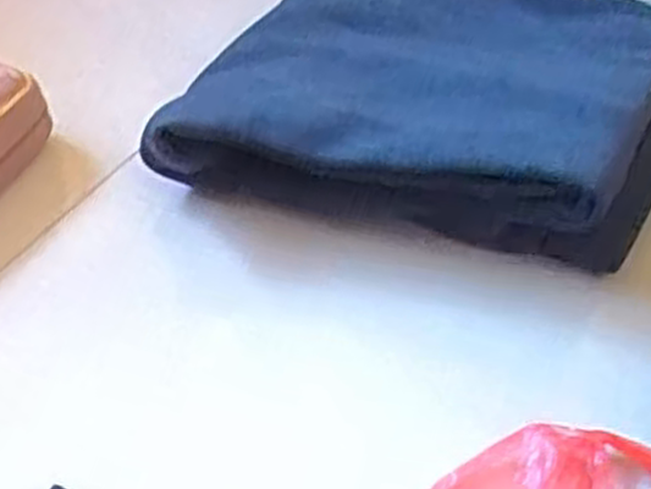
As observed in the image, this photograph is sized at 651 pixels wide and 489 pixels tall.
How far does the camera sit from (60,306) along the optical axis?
706mm

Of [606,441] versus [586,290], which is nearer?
[606,441]

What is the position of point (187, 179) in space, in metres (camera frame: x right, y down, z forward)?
(-0.100, -0.047, 0.708)

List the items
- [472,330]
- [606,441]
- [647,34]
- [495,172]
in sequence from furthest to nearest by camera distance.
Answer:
[647,34] → [472,330] → [495,172] → [606,441]

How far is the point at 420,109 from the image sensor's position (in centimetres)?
69.1

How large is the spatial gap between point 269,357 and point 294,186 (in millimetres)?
124

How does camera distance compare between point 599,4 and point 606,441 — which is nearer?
point 606,441

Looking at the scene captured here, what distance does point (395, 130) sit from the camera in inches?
26.34

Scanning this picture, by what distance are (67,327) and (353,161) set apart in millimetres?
240

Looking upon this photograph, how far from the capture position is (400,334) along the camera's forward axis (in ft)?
2.281

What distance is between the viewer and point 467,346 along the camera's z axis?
0.685 metres

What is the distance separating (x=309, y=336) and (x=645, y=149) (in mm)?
273

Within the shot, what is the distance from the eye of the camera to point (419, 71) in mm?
714

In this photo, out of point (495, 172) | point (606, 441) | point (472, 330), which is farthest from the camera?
point (472, 330)

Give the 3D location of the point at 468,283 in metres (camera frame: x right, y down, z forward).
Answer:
(0.102, 0.028, 0.696)

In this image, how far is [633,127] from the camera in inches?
26.93

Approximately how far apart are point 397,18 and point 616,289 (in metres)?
0.294

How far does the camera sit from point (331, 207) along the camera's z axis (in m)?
0.697

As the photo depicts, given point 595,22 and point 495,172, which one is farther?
point 595,22

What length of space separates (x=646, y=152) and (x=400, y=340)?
219 millimetres

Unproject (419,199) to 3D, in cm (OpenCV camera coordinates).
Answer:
(6.4, -3.0, 66.1)

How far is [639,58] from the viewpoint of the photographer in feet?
2.450

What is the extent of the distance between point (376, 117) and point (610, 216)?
17.0 cm
